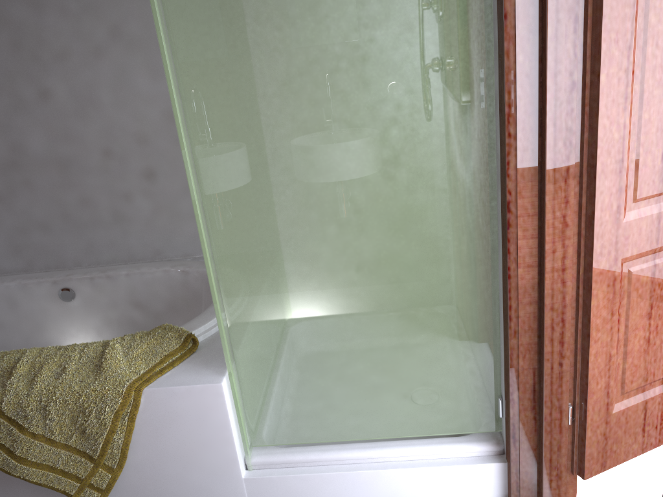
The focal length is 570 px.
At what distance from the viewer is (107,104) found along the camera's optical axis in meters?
2.36

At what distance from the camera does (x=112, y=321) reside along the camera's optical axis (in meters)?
2.47

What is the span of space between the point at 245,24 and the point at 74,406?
1.11m

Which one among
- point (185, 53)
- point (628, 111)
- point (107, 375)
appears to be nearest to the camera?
point (628, 111)

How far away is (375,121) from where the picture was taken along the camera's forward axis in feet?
4.45

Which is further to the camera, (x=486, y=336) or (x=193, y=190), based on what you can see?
(x=486, y=336)

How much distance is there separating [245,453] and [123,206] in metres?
1.32

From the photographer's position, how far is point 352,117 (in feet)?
4.45

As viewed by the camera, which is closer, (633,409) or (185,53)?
(185,53)

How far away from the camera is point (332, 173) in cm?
140

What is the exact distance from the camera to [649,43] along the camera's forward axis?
118 centimetres

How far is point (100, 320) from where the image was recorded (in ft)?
8.13

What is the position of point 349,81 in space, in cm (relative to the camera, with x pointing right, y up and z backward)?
(4, 39, -133)

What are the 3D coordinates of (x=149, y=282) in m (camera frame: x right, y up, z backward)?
(-0.76, -0.14, -2.41)

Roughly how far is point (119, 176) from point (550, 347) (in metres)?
1.88

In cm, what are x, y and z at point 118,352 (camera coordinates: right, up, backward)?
(-62, -30, -167)

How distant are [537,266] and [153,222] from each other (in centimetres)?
174

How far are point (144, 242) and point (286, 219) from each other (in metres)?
1.33

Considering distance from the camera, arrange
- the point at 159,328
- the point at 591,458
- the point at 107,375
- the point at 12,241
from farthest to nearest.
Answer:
the point at 12,241 > the point at 159,328 > the point at 107,375 > the point at 591,458

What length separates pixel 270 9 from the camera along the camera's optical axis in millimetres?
1282

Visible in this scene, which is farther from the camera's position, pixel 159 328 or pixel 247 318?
pixel 159 328

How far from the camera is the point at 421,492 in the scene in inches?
65.2

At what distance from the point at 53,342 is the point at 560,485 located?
82.3 inches
